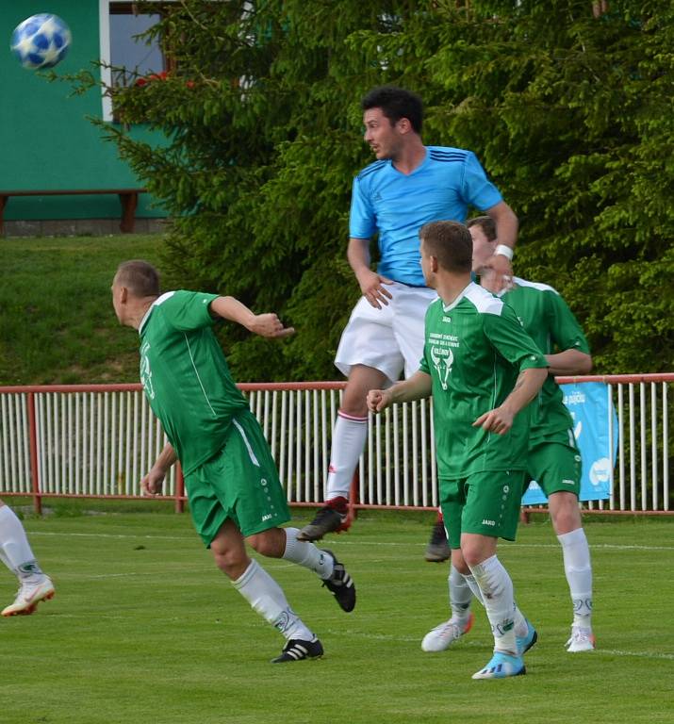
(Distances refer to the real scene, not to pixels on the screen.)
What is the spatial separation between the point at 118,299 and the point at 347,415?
3.82 m

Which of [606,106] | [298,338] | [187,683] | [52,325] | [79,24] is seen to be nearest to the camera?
[187,683]

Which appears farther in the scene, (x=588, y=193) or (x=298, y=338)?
(x=298, y=338)

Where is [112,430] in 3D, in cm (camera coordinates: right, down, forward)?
(-271, 83, 4112)

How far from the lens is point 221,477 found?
15086 mm

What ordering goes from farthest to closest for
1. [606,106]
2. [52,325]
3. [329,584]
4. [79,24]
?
[79,24] → [52,325] → [606,106] → [329,584]

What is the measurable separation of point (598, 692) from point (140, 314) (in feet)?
12.5

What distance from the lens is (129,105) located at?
53.2 metres

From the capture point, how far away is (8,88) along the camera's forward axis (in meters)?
79.3

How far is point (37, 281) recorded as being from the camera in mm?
67812

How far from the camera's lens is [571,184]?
135 feet

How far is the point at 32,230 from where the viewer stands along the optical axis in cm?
7962

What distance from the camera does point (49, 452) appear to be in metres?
41.6

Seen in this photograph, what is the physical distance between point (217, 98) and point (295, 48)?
60.3 inches

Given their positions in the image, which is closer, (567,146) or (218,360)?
(218,360)

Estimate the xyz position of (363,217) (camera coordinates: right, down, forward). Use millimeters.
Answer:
(149, -817, 19187)

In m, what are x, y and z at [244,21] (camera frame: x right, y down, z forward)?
(-1.50, -5.55, 55.34)

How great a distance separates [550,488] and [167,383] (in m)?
1.85

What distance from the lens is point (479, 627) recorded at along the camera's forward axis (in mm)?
17469

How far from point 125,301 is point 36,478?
1042 inches

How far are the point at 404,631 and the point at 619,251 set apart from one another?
2483 cm

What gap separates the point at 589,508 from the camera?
33.2 m

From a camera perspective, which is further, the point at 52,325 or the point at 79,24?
the point at 79,24
